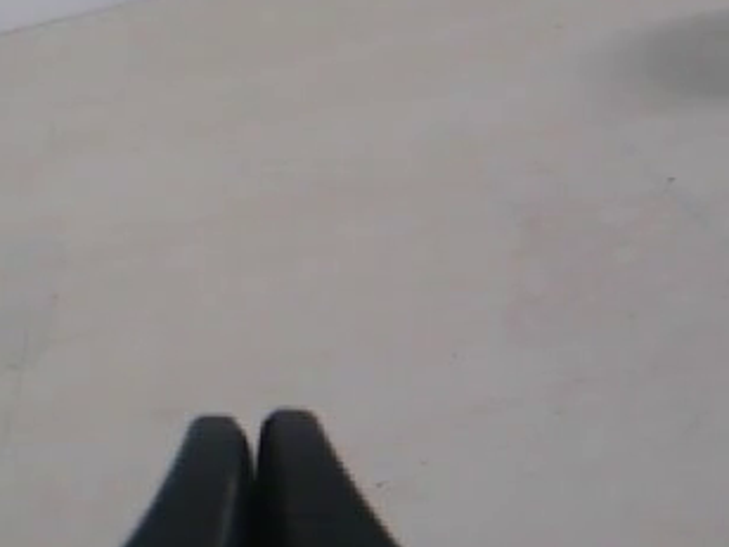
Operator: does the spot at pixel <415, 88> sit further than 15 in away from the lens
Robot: yes
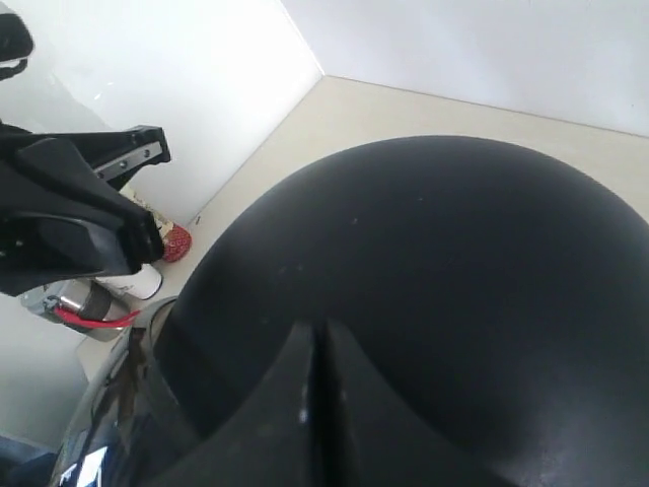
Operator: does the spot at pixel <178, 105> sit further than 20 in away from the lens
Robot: yes
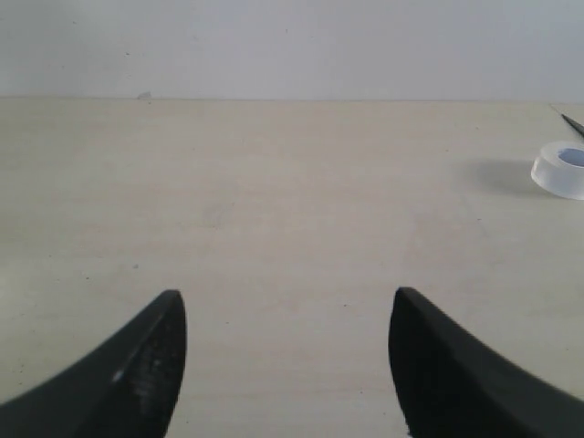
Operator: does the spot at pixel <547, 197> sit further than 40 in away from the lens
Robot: no
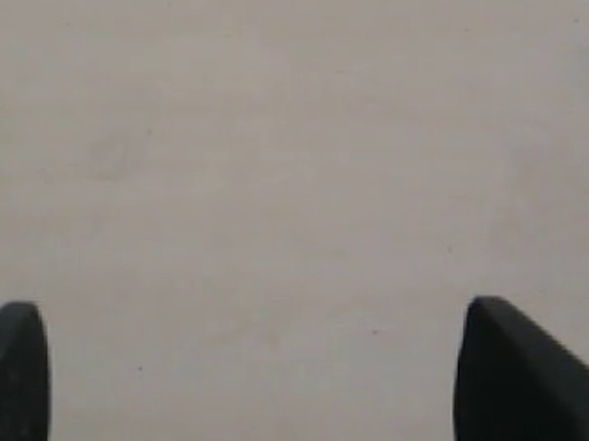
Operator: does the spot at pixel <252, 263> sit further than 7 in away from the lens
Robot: yes
